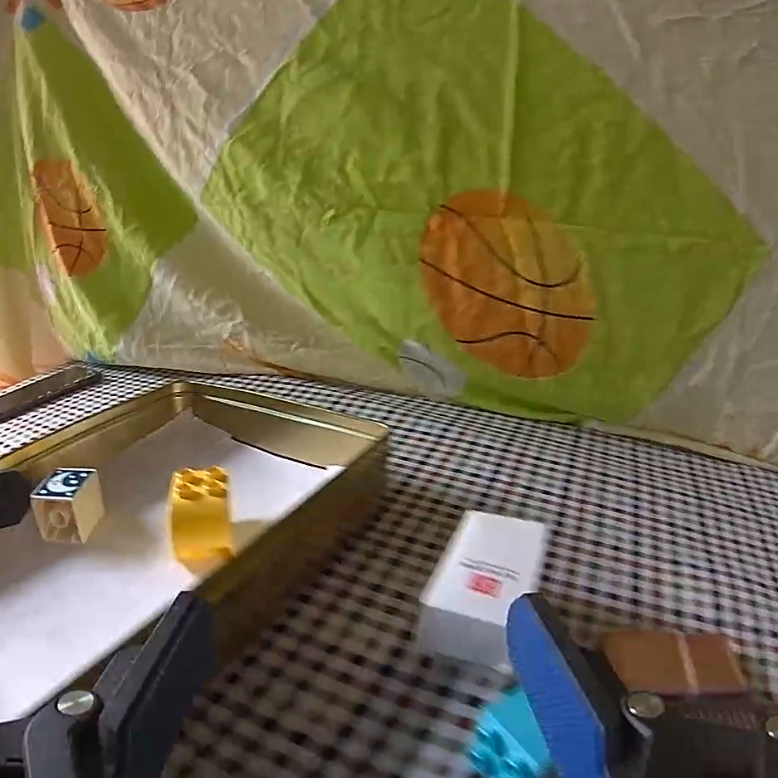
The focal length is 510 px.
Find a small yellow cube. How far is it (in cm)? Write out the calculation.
Location: (197, 495)
Edge pixels: (168, 516), (229, 512)
Apparent size = sqrt((229 - 168)^2 + (516 - 512)^2) = 61 px
Real size: about 3.2 cm
Distance from the camera = focal length * real size / apparent size = 510 * 3.2 / 61 = 26.8 cm
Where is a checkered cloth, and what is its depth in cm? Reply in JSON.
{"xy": [317, 757], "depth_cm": 17.1}
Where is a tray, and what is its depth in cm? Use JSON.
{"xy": [248, 589], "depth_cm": 21.0}
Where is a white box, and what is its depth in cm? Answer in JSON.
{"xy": [492, 559], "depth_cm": 20.9}
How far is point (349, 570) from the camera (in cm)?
27.4
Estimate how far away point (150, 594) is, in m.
0.240
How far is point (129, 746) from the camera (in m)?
0.065
